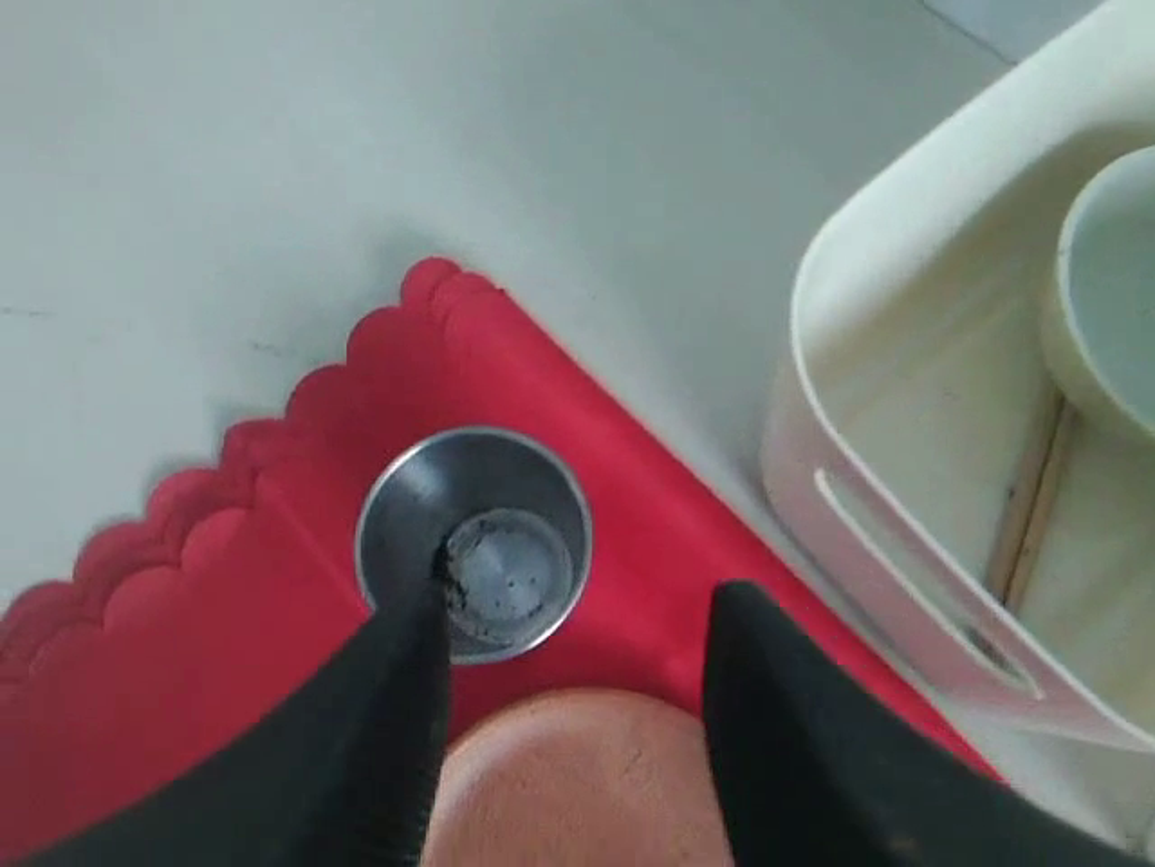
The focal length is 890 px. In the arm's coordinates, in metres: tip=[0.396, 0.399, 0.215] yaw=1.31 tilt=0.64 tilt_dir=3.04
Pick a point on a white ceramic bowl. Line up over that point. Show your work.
White ceramic bowl: pixel (1101, 298)
Going straight down, the gripper lands at: (632, 648)
Offset right in the image ≈ 0.193 m
Offset up in the image ≈ 0.143 m
Image right, in the arm's axes = (cos(yaw), sin(yaw)) = (cos(1.31), sin(1.31)) = (0.258, 0.966)
Image up, in the arm's axes = (-sin(yaw), cos(yaw)) = (-0.966, 0.258)
Move = offset right · image right + offset up · image up = 0.193 · (0.258, 0.966) + 0.143 · (-0.966, 0.258) = (-0.088, 0.223) m
New position = tip + move = (0.396, 0.399) + (-0.088, 0.223) = (0.308, 0.622) m
Distance to move = √((-0.088)² + 0.223²) = 0.240 m
Already lined up (within 0.02 m)? 0.240 ≥ 0.02, so no
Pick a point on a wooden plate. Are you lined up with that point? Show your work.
Wooden plate: pixel (583, 775)
Going straight down, the gripper lands at: (632, 648)
Offset right in the image ≈ -0.017 m
Offset up in the image ≈ -0.044 m
Image right, in the arm's axes = (cos(yaw), sin(yaw)) = (cos(1.31), sin(1.31)) = (0.258, 0.966)
Image up, in the arm's axes = (-sin(yaw), cos(yaw)) = (-0.966, 0.258)
Move = offset right · image right + offset up · image up = -0.017 · (0.258, 0.966) + (-0.044) · (-0.966, 0.258) = (0.038, -0.028) m
New position = tip + move = (0.396, 0.399) + (0.038, -0.028) = (0.434, 0.371) m
Distance to move = √(0.038² + (-0.028)²) = 0.047 m
Lined up (within 0.02 m)? 0.047 ≥ 0.02, so no
